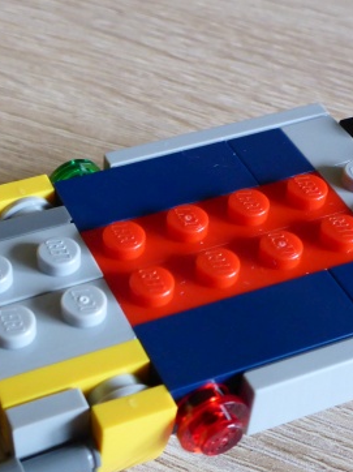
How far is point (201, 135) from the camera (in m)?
0.114
